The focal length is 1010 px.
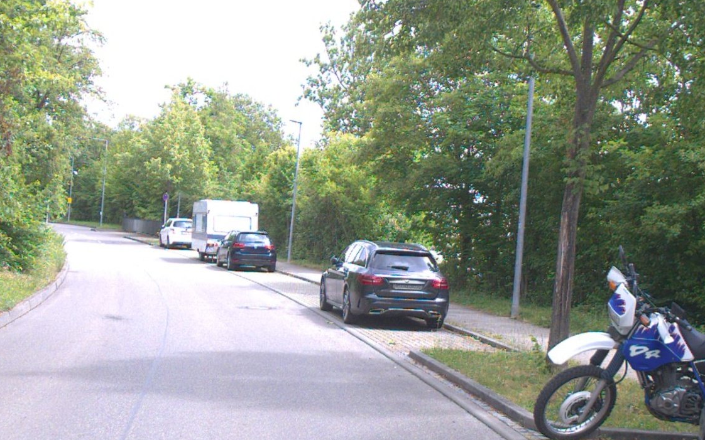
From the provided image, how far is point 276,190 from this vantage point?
49.1 metres

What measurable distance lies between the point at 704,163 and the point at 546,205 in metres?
5.41

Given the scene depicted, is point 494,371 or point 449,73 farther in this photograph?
point 449,73

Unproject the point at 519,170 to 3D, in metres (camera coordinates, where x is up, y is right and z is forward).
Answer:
(1.05, 3.71, 22.84)

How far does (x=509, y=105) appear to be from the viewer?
82.2 ft

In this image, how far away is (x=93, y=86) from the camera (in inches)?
1044

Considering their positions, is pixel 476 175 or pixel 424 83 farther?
pixel 424 83

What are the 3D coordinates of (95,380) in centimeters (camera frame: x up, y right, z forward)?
(-164, -275, 1072)

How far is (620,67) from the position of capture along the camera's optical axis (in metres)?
11.9

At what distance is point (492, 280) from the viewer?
88.2 ft

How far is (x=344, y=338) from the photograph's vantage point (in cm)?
1587

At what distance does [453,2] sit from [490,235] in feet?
51.9

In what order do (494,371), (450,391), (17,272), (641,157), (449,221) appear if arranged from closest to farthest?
(450,391), (494,371), (641,157), (17,272), (449,221)

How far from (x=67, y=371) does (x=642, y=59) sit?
750 cm

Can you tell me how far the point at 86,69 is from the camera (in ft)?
89.3

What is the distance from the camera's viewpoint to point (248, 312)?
20.3 metres

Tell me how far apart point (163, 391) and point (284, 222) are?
41.1 metres

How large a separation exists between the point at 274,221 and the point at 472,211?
83.6 feet

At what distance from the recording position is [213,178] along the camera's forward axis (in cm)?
7307

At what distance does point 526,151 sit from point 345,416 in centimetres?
1324

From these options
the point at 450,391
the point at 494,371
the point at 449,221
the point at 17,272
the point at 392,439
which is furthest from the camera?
the point at 449,221

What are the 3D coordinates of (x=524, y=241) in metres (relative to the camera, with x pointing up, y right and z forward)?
(-0.51, 4.26, 25.26)

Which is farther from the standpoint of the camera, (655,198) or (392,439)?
(655,198)
